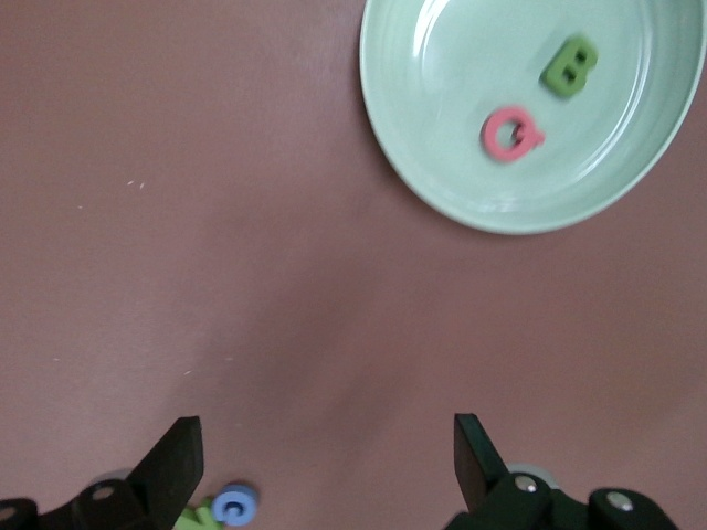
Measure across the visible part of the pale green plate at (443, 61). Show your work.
Physical size ≈ 18.5 cm
Edges: (370, 117), (683, 117)
Size in pixels = 683 - 370 = 313 px
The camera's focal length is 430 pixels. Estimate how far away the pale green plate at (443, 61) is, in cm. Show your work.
Distance from the camera = focal length · physical size / size in pixels = 430 · 18.5 / 313 = 25.4 cm
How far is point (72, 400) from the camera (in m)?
0.30
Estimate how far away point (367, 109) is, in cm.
26.2
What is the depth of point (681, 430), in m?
0.34
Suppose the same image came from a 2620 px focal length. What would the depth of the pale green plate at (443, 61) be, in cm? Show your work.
Distance from the camera = focal length · physical size / size in pixels = 2620 · 18.5 / 313 = 154.9 cm
